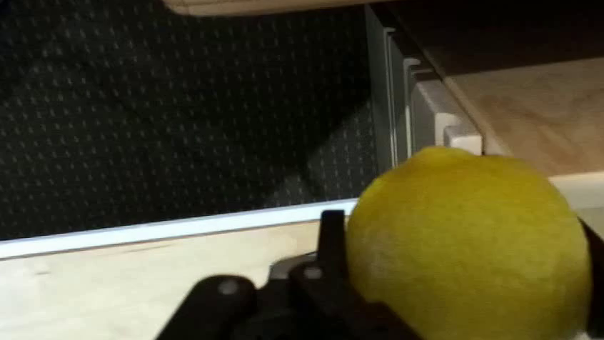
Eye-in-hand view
1. The lemon @ [468, 246] or point [75, 185], which one's closer?
The lemon @ [468, 246]
2. What's the camera depth reading for point [556, 200]?
13.6 centimeters
3. Work out how much farther point [188, 227] lies from the camera than point [172, 333] does.
18.9 centimeters
4. Could you estimate how far point [51, 316] is from the camera?
31.7 centimeters
5. Between the lemon @ [468, 246] and point [75, 185], what's the distance?
110.5 centimeters
6. Point [555, 322] and point [172, 333]: distance?
8.7 centimeters
